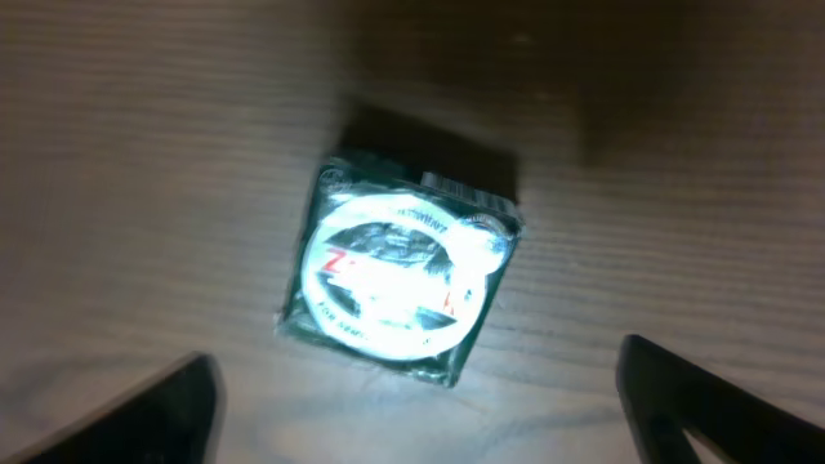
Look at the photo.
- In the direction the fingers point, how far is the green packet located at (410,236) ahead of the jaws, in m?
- The green packet located at (410,236) lies ahead of the gripper tips, along the gripper axis, by 0.035 m.
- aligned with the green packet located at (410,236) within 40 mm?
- Yes.
